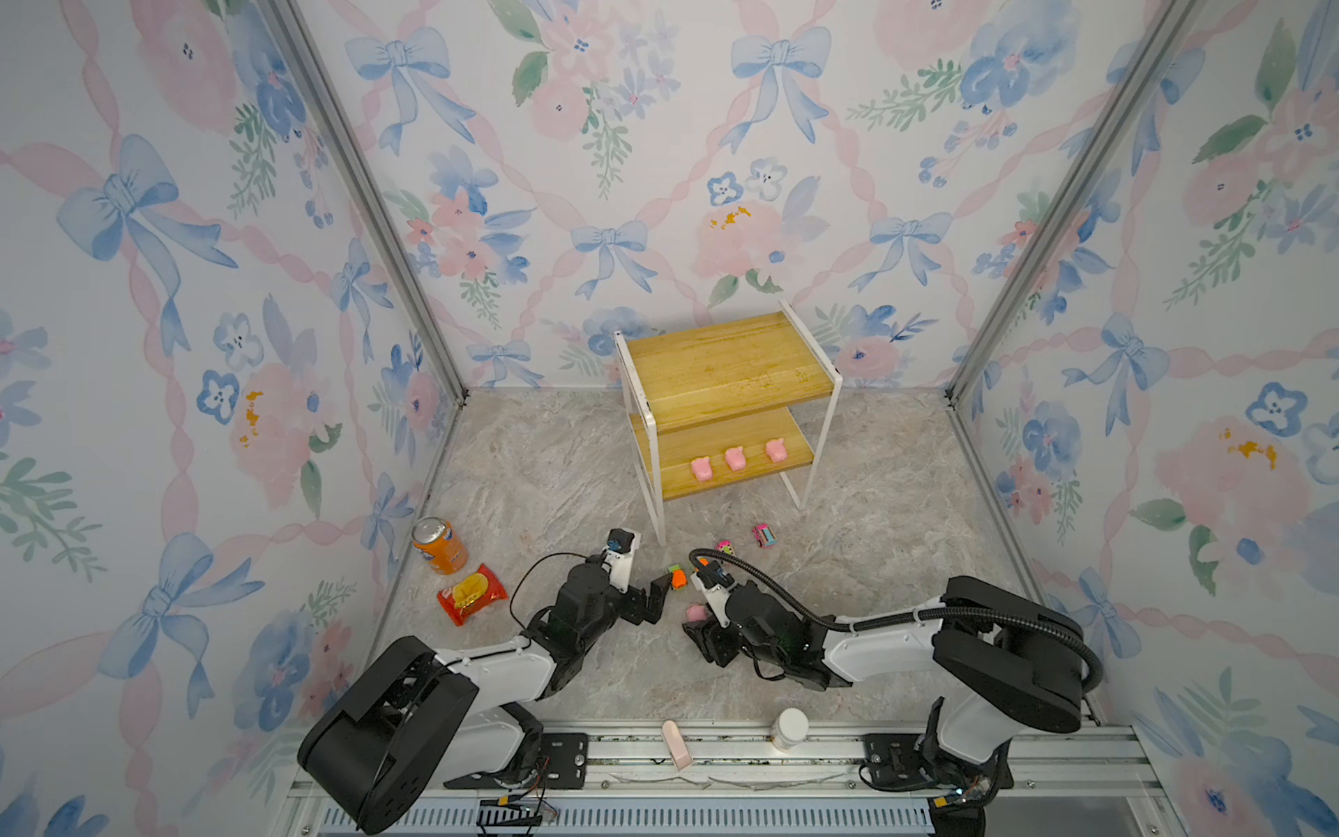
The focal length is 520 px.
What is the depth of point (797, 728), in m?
0.716
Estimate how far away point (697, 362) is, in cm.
80.9
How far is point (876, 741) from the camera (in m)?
0.771
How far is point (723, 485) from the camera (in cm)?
86.7
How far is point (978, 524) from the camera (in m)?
1.007
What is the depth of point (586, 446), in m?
1.126
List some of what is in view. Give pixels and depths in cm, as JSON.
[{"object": "wooden two-tier white-frame shelf", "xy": [711, 406], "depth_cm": 74.9}, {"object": "white bottle cap", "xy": [791, 727], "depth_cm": 71.6}]
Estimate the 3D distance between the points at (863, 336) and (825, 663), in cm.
75.6
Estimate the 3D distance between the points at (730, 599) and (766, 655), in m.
0.091
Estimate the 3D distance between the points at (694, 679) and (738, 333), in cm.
56.1
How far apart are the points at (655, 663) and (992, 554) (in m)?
0.650
